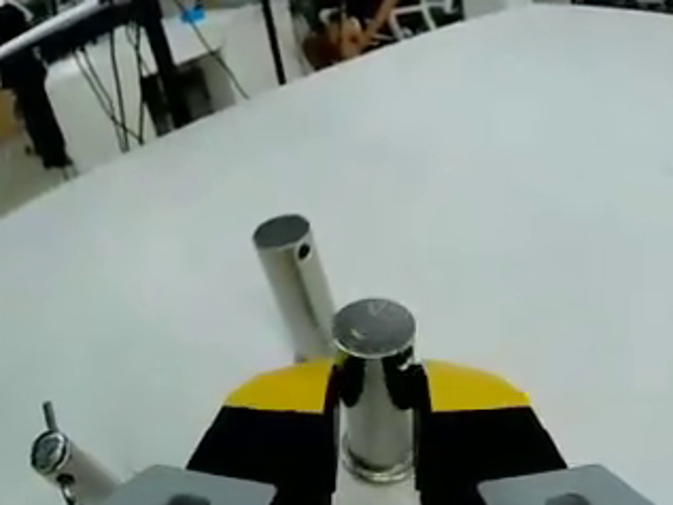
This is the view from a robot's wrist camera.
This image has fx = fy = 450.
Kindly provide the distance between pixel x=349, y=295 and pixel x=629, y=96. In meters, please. 0.314 m
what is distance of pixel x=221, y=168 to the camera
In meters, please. 0.361 m
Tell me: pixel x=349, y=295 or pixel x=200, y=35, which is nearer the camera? pixel x=349, y=295
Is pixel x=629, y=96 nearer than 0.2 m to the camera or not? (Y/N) N
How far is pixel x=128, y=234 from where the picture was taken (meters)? 0.300 m
